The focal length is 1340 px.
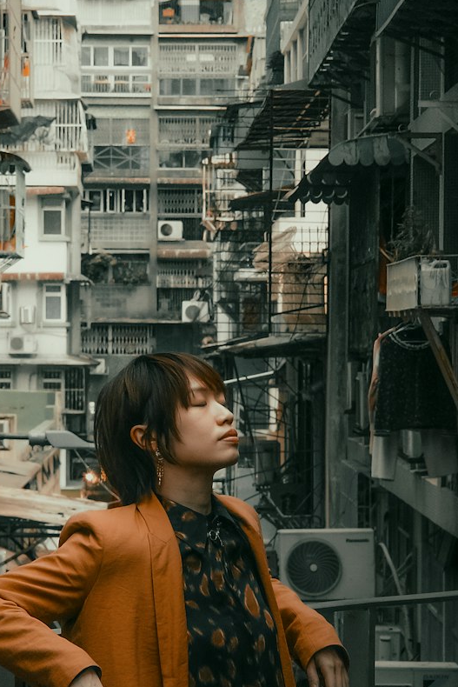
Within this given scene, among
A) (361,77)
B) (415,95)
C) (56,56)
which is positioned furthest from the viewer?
(56,56)

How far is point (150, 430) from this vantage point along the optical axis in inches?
127

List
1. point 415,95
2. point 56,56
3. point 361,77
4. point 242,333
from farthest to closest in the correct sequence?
point 56,56, point 242,333, point 361,77, point 415,95

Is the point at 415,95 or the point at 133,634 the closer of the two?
the point at 133,634

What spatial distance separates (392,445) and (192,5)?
41153mm

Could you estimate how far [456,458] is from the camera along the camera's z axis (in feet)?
42.4

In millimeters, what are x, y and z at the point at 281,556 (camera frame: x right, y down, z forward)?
(600, 2467, 15597)

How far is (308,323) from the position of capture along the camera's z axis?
24006mm

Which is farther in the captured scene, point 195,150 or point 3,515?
point 195,150

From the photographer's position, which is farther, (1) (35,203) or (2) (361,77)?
(1) (35,203)

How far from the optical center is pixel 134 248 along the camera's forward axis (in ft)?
171

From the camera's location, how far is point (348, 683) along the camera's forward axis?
3360 millimetres

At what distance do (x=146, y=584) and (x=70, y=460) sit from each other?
149 feet

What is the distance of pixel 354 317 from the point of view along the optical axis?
19.9 meters

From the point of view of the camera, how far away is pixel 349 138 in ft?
69.3

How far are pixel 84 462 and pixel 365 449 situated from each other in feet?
82.3

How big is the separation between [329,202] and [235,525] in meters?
16.8

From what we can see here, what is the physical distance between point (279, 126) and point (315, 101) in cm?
221

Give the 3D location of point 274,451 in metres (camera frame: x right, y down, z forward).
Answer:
(0.98, 2.36, 29.47)

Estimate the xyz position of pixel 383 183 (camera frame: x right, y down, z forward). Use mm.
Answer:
(2106, -2190, 18507)

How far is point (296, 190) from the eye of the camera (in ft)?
63.2

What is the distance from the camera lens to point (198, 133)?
5284 cm

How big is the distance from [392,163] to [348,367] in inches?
167
